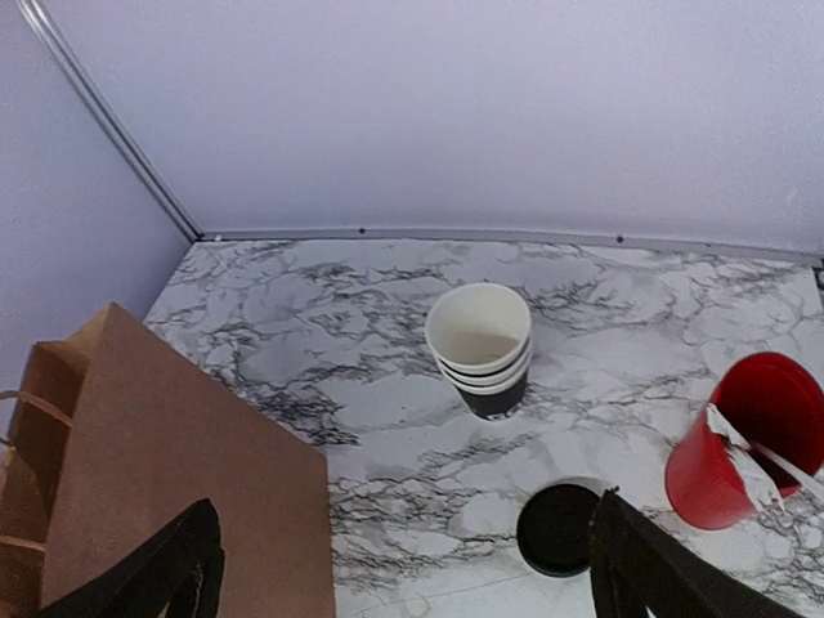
which object is farther from the fingertips, the red cup at x=770, y=399 or the bag at x=159, y=440? select one please.
1) the bag
2) the red cup
2)

Where is the black white-rimmed cup at x=479, y=325 relative to the red cup at x=770, y=399 in the image, left or right?
1) left
2) right
1)

What depth direction, closer to the camera or farther from it, takes the bag at x=159, y=440 to the black white-rimmed cup at x=479, y=325?
1) farther
2) closer
1)

Looking at the picture, is the bag at x=159, y=440 down or up from the black white-rimmed cup at x=479, y=325? Just say which.
1) down
2) up
1)

